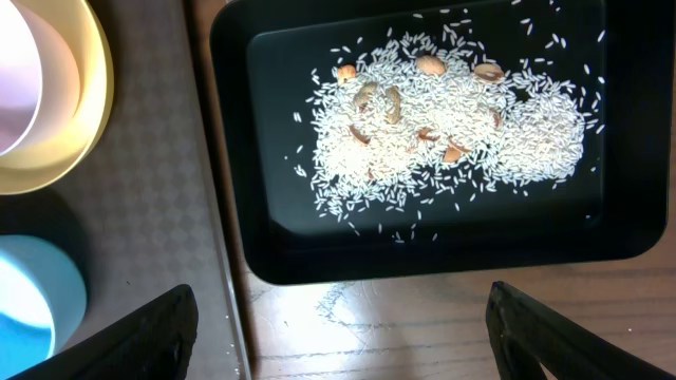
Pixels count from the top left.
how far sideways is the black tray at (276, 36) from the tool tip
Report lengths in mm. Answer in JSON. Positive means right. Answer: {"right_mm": -43}
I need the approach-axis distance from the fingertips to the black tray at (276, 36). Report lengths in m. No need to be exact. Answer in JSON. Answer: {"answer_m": 0.20}
